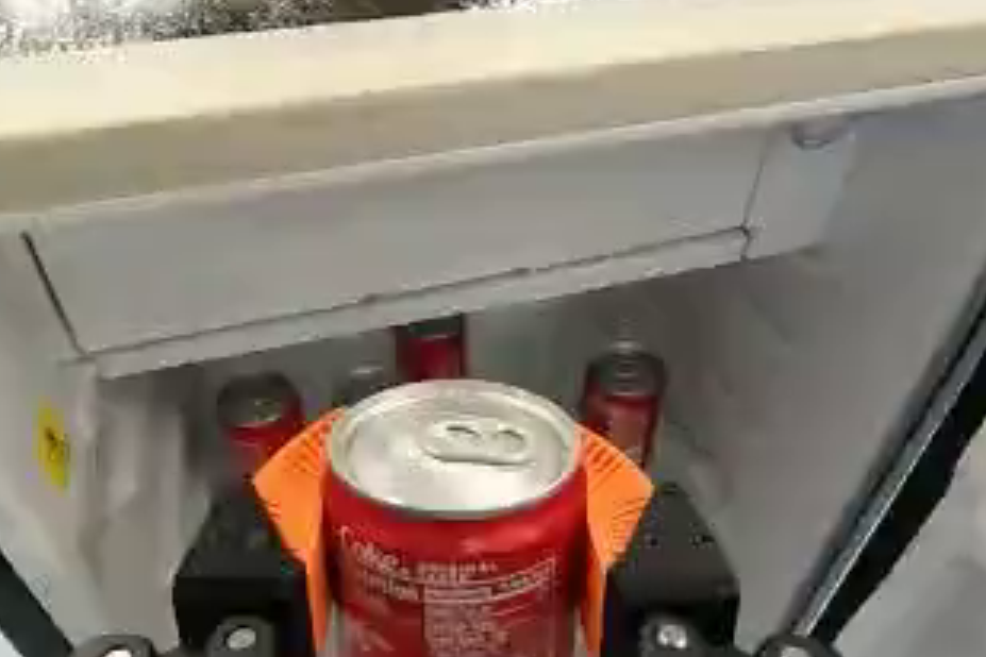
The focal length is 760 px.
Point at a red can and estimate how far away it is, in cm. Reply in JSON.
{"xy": [451, 502], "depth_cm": 14.4}
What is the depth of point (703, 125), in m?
0.243
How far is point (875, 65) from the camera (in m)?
0.245
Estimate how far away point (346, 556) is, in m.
0.151
